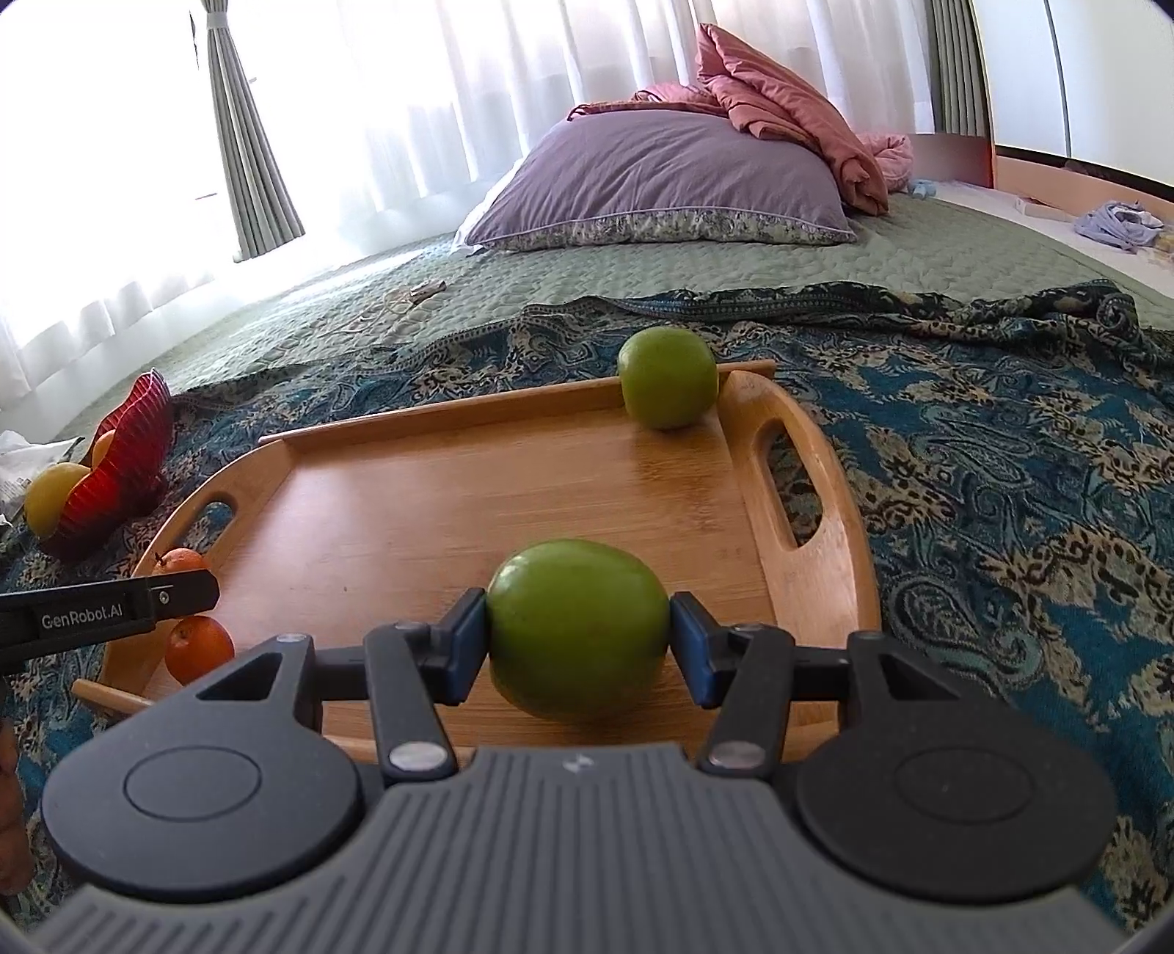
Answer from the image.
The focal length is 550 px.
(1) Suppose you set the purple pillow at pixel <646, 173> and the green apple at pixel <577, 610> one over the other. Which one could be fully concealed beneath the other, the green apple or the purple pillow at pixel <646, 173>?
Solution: The green apple.
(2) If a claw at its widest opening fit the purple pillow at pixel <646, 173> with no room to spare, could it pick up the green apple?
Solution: Yes.
